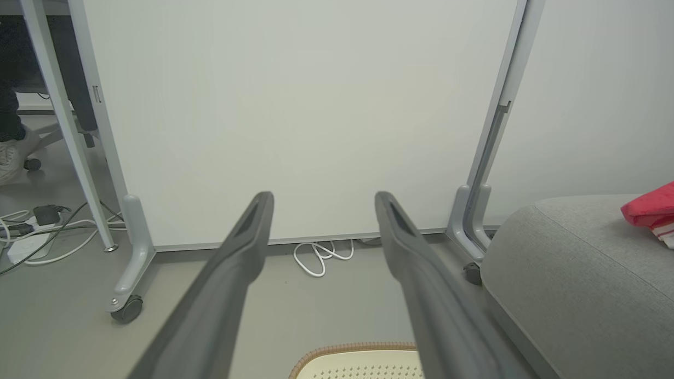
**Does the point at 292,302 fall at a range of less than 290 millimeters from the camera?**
No.

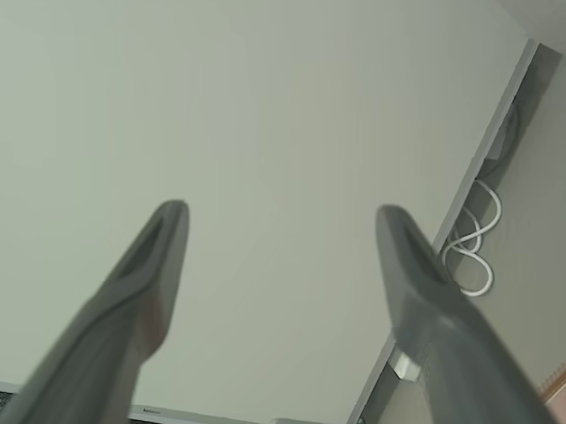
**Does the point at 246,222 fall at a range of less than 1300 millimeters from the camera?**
Yes.

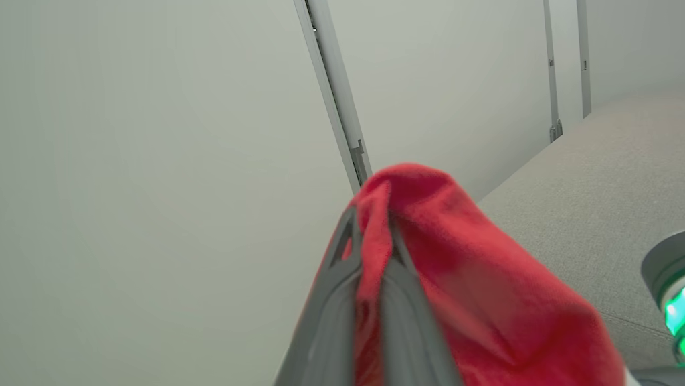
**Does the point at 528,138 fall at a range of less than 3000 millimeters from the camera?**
Yes.

